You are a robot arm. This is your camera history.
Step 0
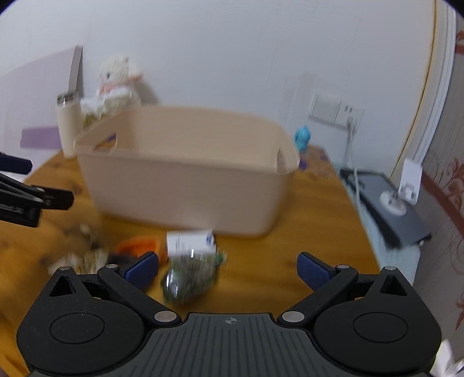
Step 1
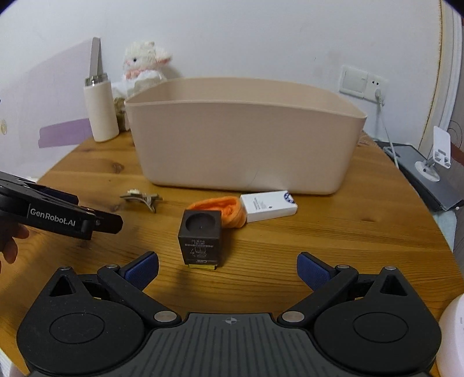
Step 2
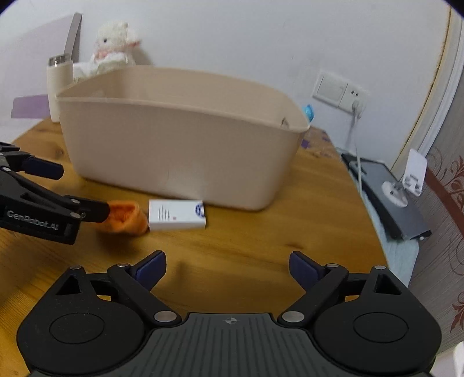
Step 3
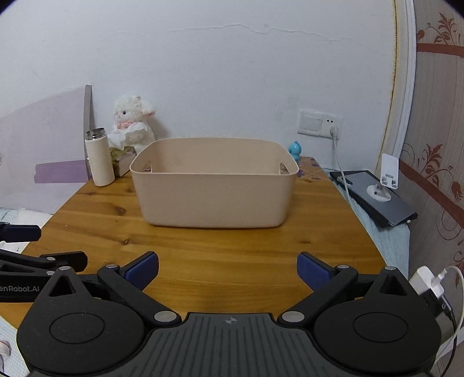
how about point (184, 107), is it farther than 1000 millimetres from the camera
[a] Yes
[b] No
b
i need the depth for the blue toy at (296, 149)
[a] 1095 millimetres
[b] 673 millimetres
b
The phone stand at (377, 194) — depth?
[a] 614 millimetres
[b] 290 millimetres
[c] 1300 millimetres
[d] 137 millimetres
a
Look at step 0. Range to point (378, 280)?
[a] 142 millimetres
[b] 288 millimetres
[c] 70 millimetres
c
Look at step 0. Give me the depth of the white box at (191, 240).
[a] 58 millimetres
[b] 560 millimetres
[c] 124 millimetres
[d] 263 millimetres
d
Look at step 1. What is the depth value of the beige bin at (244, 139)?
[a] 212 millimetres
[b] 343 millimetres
a
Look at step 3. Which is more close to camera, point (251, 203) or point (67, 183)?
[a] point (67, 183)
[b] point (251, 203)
b
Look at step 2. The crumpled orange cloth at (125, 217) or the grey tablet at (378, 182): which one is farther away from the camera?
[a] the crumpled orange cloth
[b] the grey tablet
b
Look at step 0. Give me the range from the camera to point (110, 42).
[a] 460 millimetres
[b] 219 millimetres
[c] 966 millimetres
a
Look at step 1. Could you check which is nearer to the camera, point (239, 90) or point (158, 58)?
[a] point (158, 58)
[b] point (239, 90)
b
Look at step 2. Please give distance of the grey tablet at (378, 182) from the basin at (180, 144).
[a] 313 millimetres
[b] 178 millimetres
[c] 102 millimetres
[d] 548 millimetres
d
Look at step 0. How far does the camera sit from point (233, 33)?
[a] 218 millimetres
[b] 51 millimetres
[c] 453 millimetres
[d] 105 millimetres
c
